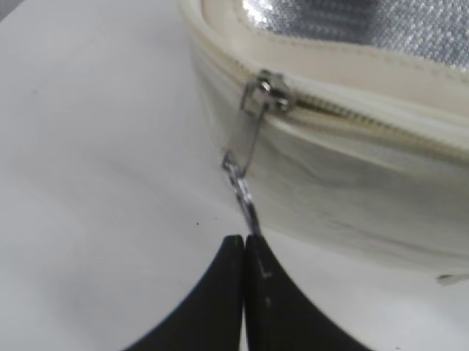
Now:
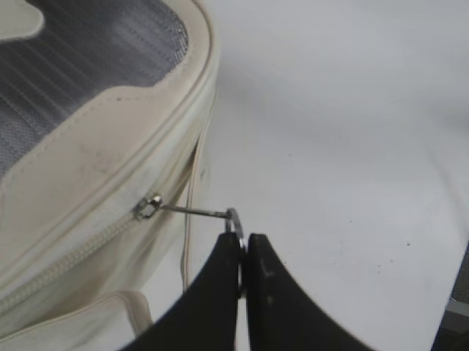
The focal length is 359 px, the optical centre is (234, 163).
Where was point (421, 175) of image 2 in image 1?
out of view
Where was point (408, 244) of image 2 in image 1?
out of view
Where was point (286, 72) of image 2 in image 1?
out of view
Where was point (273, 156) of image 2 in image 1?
out of view
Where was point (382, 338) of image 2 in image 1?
out of view
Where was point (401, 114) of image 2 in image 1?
out of view
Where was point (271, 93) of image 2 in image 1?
out of view
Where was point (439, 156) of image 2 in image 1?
out of view
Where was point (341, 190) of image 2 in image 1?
out of view
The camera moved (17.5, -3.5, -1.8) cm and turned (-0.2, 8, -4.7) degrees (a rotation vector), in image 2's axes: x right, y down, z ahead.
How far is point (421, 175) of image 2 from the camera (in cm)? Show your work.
Match in image 1: out of view, so can't triangulate
Depth: about 28.6 cm
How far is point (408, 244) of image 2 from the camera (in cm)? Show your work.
Match in image 1: out of view, so can't triangulate
Depth: about 26.1 cm
